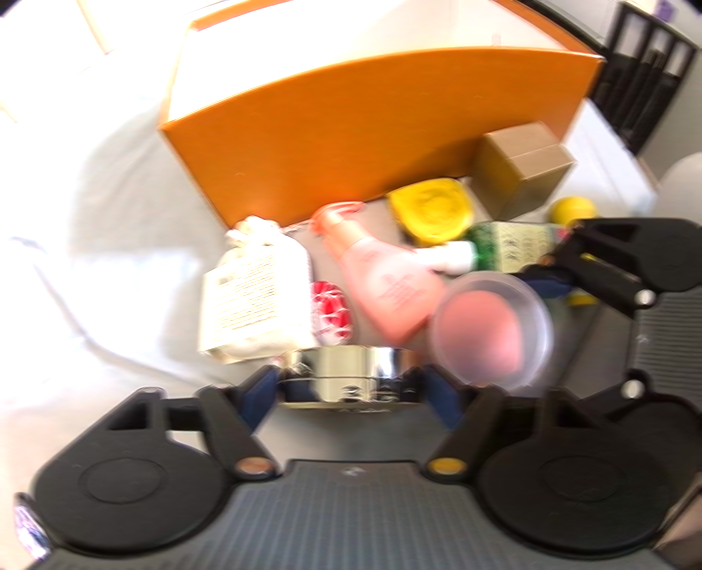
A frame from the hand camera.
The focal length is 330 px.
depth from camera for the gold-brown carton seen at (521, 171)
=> ~176 millimetres
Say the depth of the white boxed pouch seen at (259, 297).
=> ~181 millimetres
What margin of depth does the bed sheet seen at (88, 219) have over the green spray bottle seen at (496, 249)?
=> ~80 millimetres
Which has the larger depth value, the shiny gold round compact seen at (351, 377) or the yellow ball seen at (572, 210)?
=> the yellow ball
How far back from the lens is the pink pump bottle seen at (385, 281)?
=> ~181 millimetres
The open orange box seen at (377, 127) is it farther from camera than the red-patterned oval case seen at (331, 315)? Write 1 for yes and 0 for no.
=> 0
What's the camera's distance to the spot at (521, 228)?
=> ~197 millimetres
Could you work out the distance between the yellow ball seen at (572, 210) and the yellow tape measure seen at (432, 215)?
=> ~113 millimetres
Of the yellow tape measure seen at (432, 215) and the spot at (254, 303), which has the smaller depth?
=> the spot at (254, 303)
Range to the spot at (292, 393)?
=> ~138 millimetres
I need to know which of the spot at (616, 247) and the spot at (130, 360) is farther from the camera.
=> the spot at (130, 360)
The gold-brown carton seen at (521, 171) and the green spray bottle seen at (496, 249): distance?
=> ~55 millimetres
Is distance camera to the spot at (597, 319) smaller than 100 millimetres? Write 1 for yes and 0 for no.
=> 0
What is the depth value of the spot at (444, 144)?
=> ~195 millimetres
